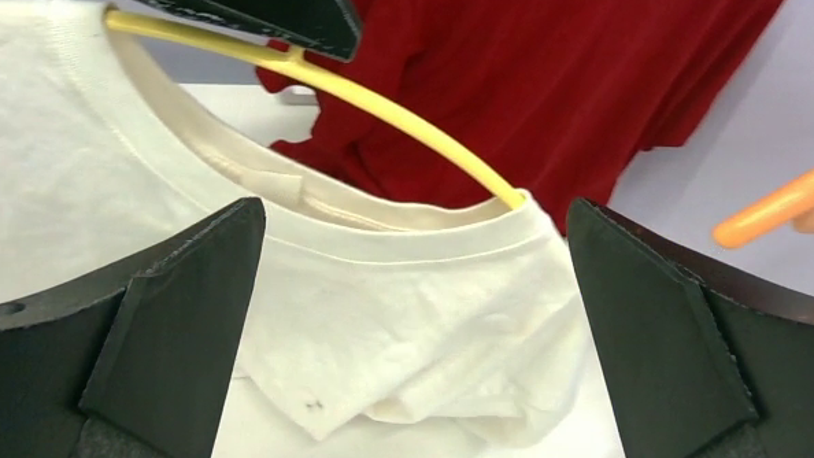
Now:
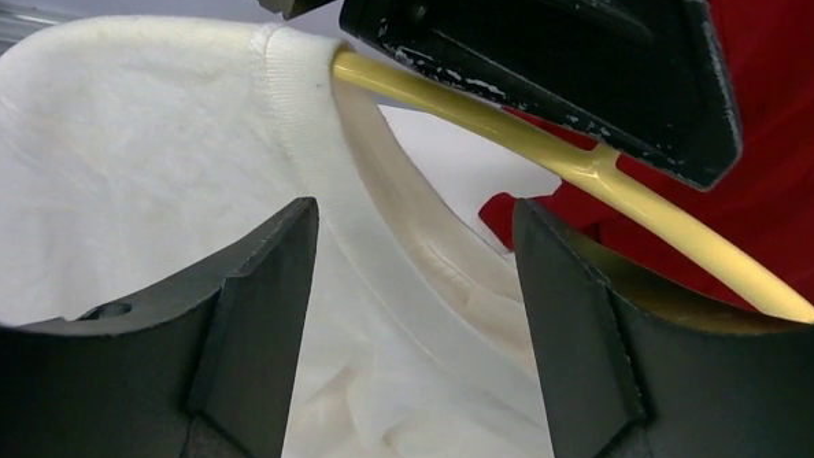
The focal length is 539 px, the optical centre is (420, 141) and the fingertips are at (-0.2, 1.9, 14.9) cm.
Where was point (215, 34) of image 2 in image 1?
[0, 8]
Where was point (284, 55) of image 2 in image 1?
[64, 16]
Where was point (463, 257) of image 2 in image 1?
[231, 149]
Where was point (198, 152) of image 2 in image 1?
out of view
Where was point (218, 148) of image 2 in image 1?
[15, 98]
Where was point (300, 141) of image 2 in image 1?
[88, 79]
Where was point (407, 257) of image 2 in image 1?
[198, 158]
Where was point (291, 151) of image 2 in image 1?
[82, 88]
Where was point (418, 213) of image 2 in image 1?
[190, 122]
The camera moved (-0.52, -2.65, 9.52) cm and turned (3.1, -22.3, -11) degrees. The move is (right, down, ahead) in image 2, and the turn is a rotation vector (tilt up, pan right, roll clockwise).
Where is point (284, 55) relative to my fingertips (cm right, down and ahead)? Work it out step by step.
Match in image 1: (64, 16)
Lens distortion: too large to triangulate
Estimated depth ≈ 14.3 cm
Right of the camera = (x - centre x) * depth / focal length = (284 - 420) * 14.3 / 539 = -3.6 cm
Down from the camera = (y - centre y) * depth / focal length = (55 - 141) * 14.3 / 539 = -2.3 cm
From the fingertips = (right, down, depth) - fingertips = (-3.6, -2.3, 14.3) - (-0.2, 1.9, 14.9) = (-3.4, -4.2, -0.6) cm
Between the fingers? no
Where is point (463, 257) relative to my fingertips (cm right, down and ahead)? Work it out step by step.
Match in image 1: (231, 149)
Lens distortion: small
Corrected for the turn = (231, 149) rotated by (-3.1, 22.3, 11) degrees = (446, 162)
Disparity in y = 162 - 257 = -95 px
Pixels from centre = 162 - 141 = 21 px
Depth = (focal length * move down - pixels from centre * move ahead) / disparity = (539 * (-2.65) - 21 * 9.52) / (-95) = (-1428.35 - 199.92) / (-95) = -1628.27 / (-95) = 17.1 cm
Right of the camera = (x - centre x) * depth / focal length = (463 - 420) * 17.1 / 539 = 1.4 cm
Down from the camera = (y - centre y) * depth / focal length = (257 - 141) * 17.1 / 539 = 3.7 cm
From the fingertips = (right, down, depth) - fingertips = (1.4, 3.7, 17.1) - (-0.2, 1.9, 14.9) = (1.6, 1.8, 2.2) cm
Between the fingers? no
